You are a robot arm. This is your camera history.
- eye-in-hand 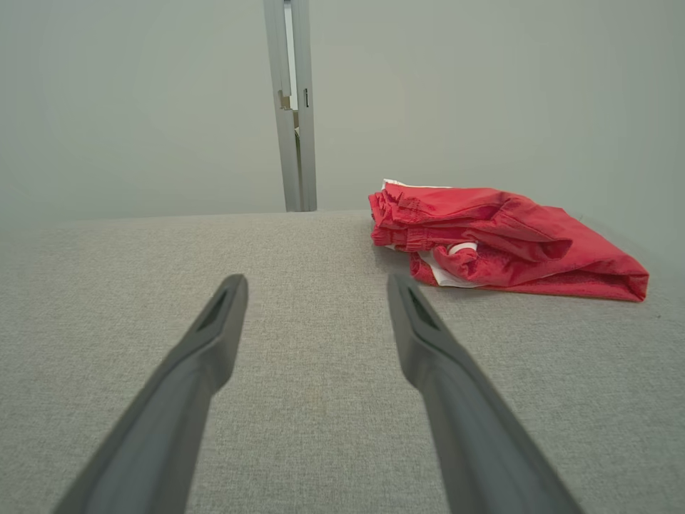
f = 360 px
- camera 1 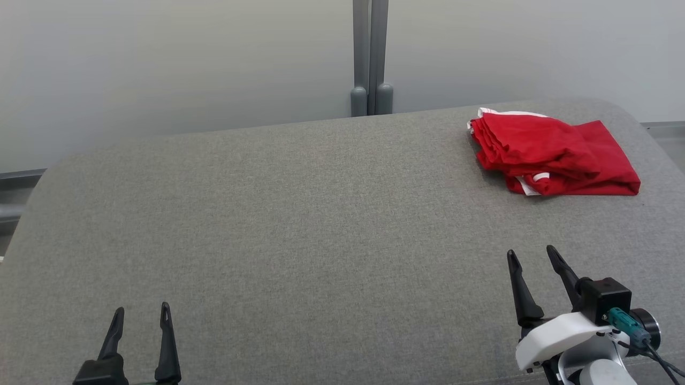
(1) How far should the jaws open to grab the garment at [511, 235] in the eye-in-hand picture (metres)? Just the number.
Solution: 0.087
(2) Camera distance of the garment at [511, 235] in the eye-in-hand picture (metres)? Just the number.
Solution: 0.295
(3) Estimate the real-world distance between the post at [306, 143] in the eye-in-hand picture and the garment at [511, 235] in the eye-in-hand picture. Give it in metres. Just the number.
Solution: 0.543
